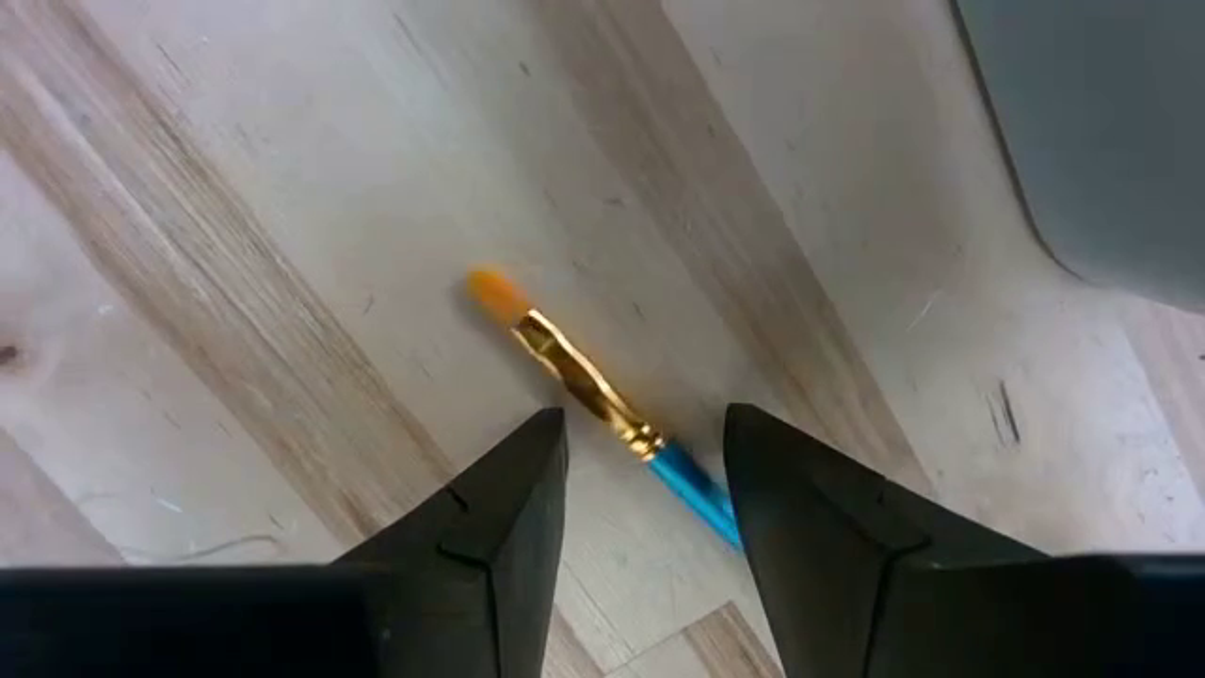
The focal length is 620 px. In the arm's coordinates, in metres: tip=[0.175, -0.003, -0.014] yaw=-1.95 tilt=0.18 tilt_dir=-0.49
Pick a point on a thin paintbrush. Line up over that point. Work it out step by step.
Thin paintbrush: pixel (659, 451)
Spot straight below the gripper: (658, 438)
Offset right in the image ≈ 0.000 m
Offset up in the image ≈ -0.002 m
Image right, in the arm's axes = (cos(yaw), sin(yaw)) = (cos(-1.95), sin(-1.95)) = (-0.370, -0.929)
Image up, in the arm's axes = (-sin(yaw), cos(yaw)) = (0.929, -0.370)
Move = offset right × image right + offset up × image up = 0.000 × (-0.370, -0.929) + (-0.002) × (0.929, -0.370) = (-0.002, 0.001) m
New position = tip + move = (0.175, -0.003) + (-0.002, 0.001) = (0.173, -0.002) m
Length of the move = √((-0.002)² + 0.001²) = 0.002 m
Lined up already (within 0.02 m)? 0.002 < 0.02, so yes
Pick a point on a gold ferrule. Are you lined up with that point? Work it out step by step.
Gold ferrule: pixel (537, 332)
Spot straight below the gripper: (658, 438)
Offset right in the image ≈ -0.021 m
Offset up in the image ≈ 0.020 m
Image right, in the arm's axes = (cos(yaw), sin(yaw)) = (cos(-1.95), sin(-1.95)) = (-0.370, -0.929)
Image up, in the arm's axes = (-sin(yaw), cos(yaw)) = (0.929, -0.370)
Move = offset right × image right + offset up × image up = -0.021 × (-0.370, -0.929) + 0.020 × (0.929, -0.370) = (0.026, 0.012) m
New position = tip + move = (0.175, -0.003) + (0.026, 0.012) = (0.201, 0.009) m
Length of the move = √(0.026² + 0.012²) = 0.029 m
Lined up (within 0.02 m)? 0.029 ≥ 0.02, so no
